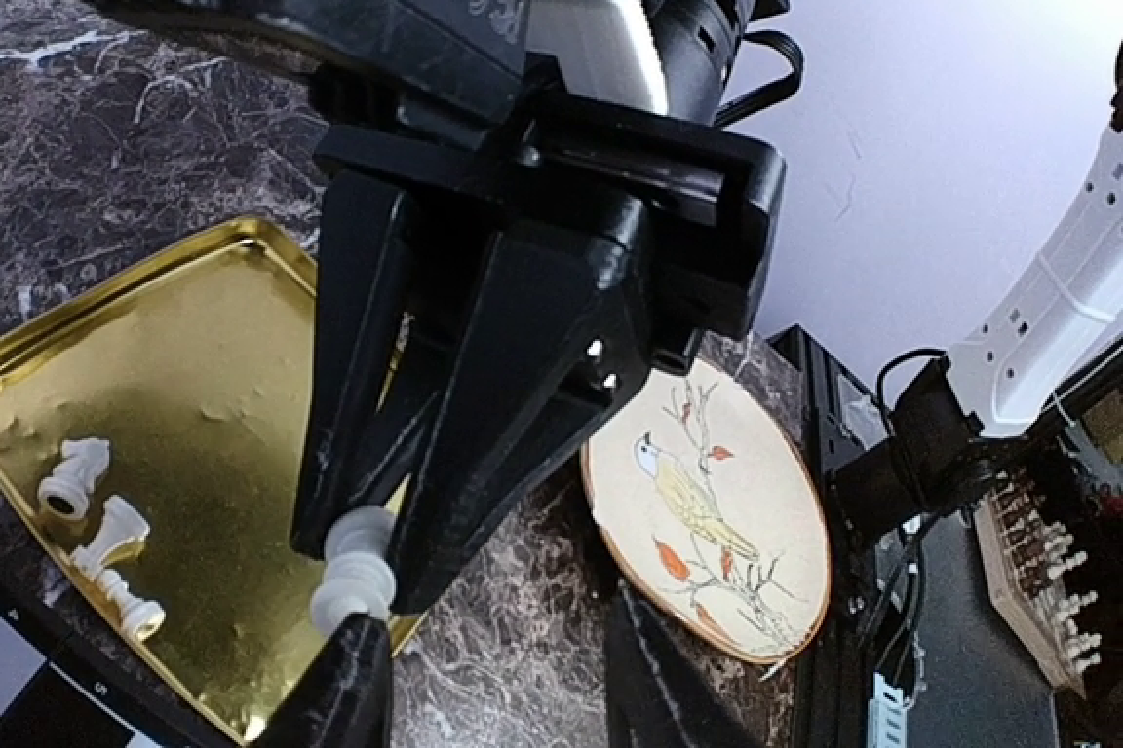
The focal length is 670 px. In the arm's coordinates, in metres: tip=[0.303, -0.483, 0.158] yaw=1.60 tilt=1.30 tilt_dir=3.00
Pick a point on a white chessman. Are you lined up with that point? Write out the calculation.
White chessman: pixel (63, 493)
Where the gripper would land, going straight down: (267, 732)
Offset right in the picture: about -0.083 m
Offset up in the picture: about 0.053 m
Picture right, in the arm's axes = (cos(yaw), sin(yaw)) = (cos(1.60), sin(1.60)) = (-0.029, 1.000)
Picture up, in the arm's axes = (-sin(yaw), cos(yaw)) = (-1.000, -0.029)
Move = offset right * picture right + offset up * picture up = -0.083 * (-0.029, 1.000) + 0.053 * (-1.000, -0.029) = (-0.051, -0.085) m
Goal = tip + move = (0.303, -0.483) + (-0.051, -0.085) = (0.252, -0.568) m
Length of the move = sqrt((-0.051)^2 + (-0.085)^2) = 0.099 m
Lined up (within 0.02 m)? 0.099 >= 0.02, so no
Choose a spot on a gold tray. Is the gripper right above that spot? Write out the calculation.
Gold tray: pixel (180, 363)
Where the gripper would land, going straight down: (267, 732)
Offset right in the picture: about -0.062 m
Offset up in the picture: about 0.129 m
Picture right, in the arm's axes = (cos(yaw), sin(yaw)) = (cos(1.60), sin(1.60)) = (-0.029, 1.000)
Picture up, in the arm's axes = (-sin(yaw), cos(yaw)) = (-1.000, -0.029)
Move = offset right * picture right + offset up * picture up = -0.062 * (-0.029, 1.000) + 0.129 * (-1.000, -0.029) = (-0.127, -0.066) m
Goal = tip + move = (0.303, -0.483) + (-0.127, -0.066) = (0.176, -0.549) m
Length of the move = sqrt((-0.127)^2 + (-0.066)^2) = 0.143 m
Lined up (within 0.02 m)? 0.143 >= 0.02, so no
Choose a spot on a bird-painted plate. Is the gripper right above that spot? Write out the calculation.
Bird-painted plate: pixel (708, 515)
Where the gripper would land, going straight down: (267, 732)
Offset right in the picture: about 0.219 m
Offset up in the picture: about 0.135 m
Picture right, in the arm's axes = (cos(yaw), sin(yaw)) = (cos(1.60), sin(1.60)) = (-0.029, 1.000)
Picture up, in the arm's axes = (-sin(yaw), cos(yaw)) = (-1.000, -0.029)
Move = offset right * picture right + offset up * picture up = 0.219 * (-0.029, 1.000) + 0.135 * (-1.000, -0.029) = (-0.141, 0.215) m
Goal = tip + move = (0.303, -0.483) + (-0.141, 0.215) = (0.162, -0.268) m
Length of the move = sqrt((-0.141)^2 + 0.215^2) = 0.257 m
Lined up (within 0.02 m)? 0.257 >= 0.02, so no
